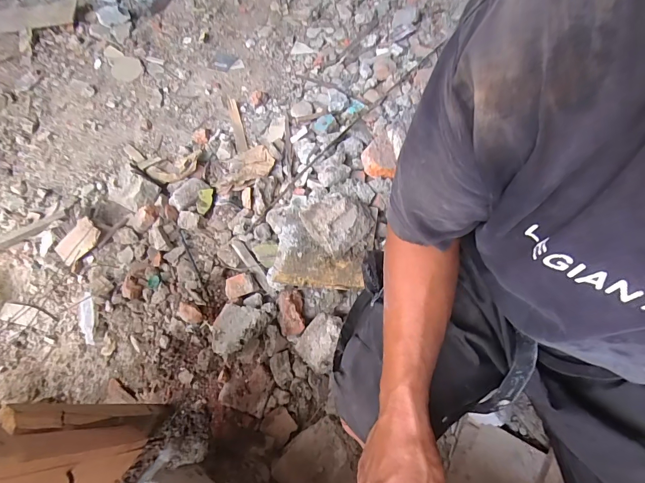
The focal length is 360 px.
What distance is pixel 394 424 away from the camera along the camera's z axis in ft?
1.06

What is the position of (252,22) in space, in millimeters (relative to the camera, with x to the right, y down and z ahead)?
(-240, -758, 1245)

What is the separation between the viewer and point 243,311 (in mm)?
738

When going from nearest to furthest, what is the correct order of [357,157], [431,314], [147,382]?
[431,314] → [147,382] → [357,157]

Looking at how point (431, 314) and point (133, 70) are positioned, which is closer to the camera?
point (431, 314)

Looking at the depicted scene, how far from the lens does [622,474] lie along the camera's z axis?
41.2 cm

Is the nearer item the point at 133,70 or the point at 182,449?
the point at 182,449

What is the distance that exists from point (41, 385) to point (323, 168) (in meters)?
0.79

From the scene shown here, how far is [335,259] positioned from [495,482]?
49.4cm

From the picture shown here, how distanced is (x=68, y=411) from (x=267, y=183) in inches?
23.28

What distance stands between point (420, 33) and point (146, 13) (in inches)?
38.26

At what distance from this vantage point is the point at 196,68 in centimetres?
114.8

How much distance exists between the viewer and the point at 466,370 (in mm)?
397

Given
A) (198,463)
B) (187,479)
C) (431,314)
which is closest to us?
(431,314)

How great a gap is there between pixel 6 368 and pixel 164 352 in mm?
365

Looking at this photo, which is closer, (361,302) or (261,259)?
(361,302)

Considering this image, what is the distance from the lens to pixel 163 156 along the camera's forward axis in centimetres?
101.4

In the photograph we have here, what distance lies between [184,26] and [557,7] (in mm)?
1400

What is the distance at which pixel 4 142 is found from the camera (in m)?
1.06

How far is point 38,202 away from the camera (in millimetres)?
958

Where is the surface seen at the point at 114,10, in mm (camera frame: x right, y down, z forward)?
(-713, -791, 1236)

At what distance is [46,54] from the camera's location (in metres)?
1.21

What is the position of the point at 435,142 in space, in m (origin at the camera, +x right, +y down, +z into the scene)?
(0.085, -0.074, 0.271)
